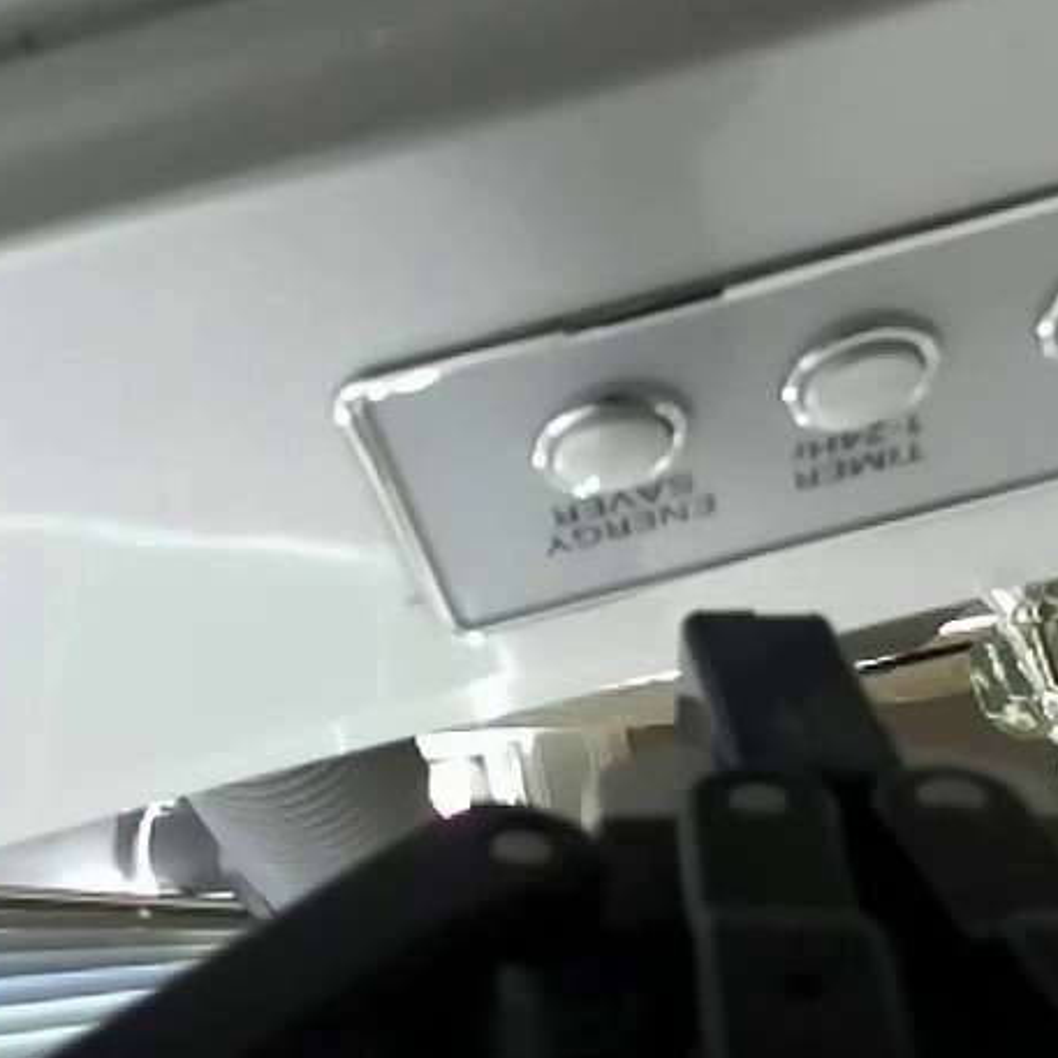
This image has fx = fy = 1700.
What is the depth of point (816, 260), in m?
0.15
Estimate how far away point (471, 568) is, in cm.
18.5
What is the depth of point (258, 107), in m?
0.14
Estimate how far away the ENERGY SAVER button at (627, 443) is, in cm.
17.1
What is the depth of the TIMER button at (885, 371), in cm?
16.0
